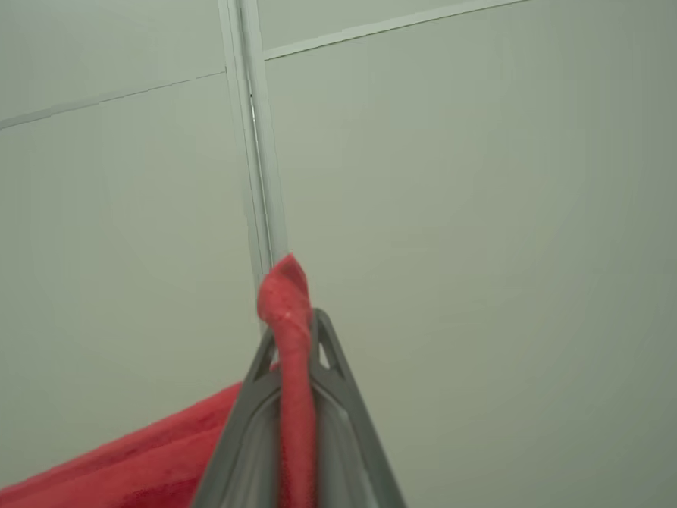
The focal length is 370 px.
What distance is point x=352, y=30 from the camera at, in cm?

around 57.0 centimetres

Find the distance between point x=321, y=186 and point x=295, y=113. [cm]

around 11.6 centimetres

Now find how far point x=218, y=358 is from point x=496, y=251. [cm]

around 46.3 centimetres

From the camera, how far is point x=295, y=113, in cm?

around 57.0 centimetres

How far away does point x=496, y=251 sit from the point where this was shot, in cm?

around 56.4 centimetres

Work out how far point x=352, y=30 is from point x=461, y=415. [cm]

around 61.2 centimetres

